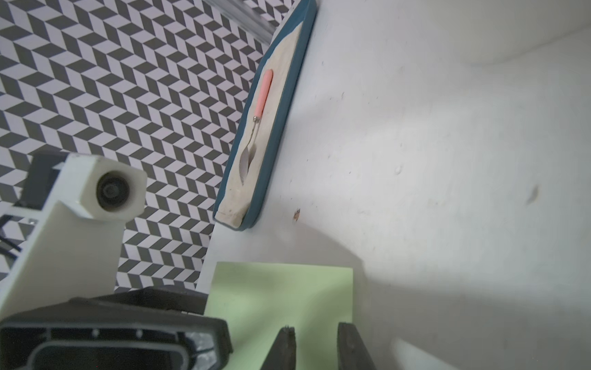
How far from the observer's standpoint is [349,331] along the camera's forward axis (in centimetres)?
8.0

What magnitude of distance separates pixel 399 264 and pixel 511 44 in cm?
8.1

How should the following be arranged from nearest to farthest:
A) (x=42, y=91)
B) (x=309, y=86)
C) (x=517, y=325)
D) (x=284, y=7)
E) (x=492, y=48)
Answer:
(x=517, y=325)
(x=492, y=48)
(x=309, y=86)
(x=42, y=91)
(x=284, y=7)

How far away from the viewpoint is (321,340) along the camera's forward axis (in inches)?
3.94

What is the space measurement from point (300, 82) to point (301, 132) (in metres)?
0.070

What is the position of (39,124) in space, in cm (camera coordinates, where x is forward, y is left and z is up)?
(39.5, 43.8, 9.6)

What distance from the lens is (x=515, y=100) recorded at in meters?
0.075

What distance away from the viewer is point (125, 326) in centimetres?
9.2

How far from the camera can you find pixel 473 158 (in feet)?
0.263

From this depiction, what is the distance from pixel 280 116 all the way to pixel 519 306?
0.223m

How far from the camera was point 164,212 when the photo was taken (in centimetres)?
47.3

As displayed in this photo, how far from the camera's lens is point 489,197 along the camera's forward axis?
0.073 metres

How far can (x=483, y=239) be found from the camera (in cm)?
7.0

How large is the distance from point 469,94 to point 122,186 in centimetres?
19.1

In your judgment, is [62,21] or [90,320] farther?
[62,21]

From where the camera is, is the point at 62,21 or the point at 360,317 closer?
the point at 360,317

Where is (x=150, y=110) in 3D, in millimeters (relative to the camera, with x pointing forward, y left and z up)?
(476, 298, 141)

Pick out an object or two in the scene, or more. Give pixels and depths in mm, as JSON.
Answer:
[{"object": "thin light-green paper sticky note", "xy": [276, 289], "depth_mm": 116}]
